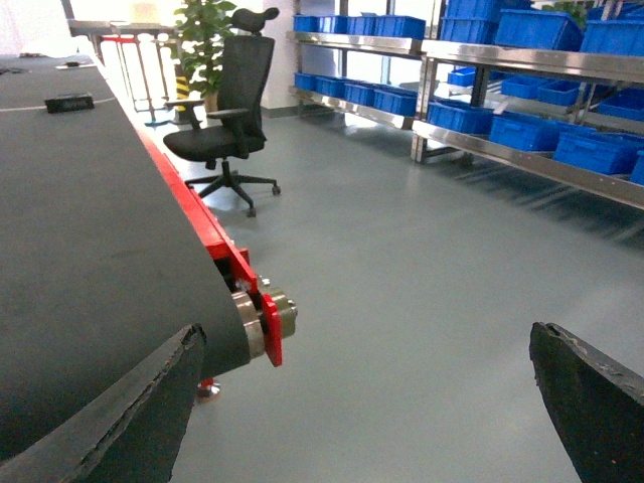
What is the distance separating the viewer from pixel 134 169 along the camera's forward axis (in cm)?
84.7

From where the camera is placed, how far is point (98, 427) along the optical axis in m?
0.066

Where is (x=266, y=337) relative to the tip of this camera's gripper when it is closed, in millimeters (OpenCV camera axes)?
(-87, 84, 399)

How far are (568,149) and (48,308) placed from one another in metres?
2.513

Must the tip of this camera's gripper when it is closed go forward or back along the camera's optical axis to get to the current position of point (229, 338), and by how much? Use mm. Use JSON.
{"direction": "forward", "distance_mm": 351}

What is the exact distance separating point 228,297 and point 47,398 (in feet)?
0.636

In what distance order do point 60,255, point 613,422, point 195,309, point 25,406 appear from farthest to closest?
1. point 60,255
2. point 195,309
3. point 25,406
4. point 613,422

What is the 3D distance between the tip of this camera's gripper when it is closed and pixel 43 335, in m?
0.438

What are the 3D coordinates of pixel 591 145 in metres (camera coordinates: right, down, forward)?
(1.393, -0.565, 2.152)

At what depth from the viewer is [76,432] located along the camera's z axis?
0.065 metres

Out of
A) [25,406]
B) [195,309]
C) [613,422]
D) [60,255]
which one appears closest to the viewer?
[613,422]

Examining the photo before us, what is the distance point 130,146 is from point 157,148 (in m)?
0.092

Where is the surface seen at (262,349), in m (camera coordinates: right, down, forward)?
(-0.079, 0.116, 0.476)

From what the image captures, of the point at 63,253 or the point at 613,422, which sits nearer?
the point at 613,422

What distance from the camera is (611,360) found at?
0.083 m

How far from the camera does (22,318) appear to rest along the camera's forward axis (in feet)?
1.425

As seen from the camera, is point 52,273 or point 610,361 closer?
point 610,361

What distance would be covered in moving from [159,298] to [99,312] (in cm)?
6.3

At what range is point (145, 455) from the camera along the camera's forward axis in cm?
7.5

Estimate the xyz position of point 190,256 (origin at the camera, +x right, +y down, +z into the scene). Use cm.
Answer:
(-18.8, 0.7, 54.8)

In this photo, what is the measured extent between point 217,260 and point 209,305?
0.380ft

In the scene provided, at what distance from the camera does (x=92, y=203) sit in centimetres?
70.3

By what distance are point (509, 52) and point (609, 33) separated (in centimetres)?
47.2

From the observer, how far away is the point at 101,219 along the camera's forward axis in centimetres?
64.6

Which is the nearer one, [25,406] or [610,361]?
[610,361]

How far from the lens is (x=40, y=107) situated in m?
1.329

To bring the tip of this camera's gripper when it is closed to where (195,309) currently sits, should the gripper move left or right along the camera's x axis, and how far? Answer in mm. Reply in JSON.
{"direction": "left", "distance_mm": 160}
